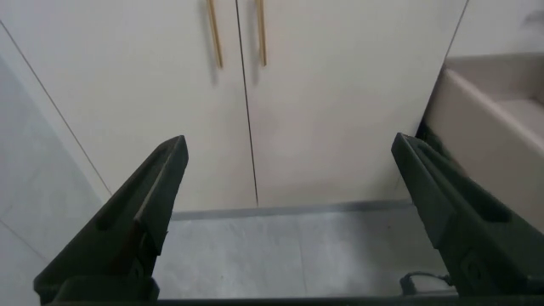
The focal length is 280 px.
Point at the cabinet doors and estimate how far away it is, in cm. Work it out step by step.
Location: (341, 101)
Edges: (248, 103), (426, 103)
Size in the image = 426 - 248 = 178 px
Real size ≈ 39.7 cm
Depth = focal length × real size / size in the image = 280 × 39.7 / 178 = 62.4 cm
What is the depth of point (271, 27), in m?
0.499
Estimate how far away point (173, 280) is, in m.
0.785
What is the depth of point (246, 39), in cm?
51.1
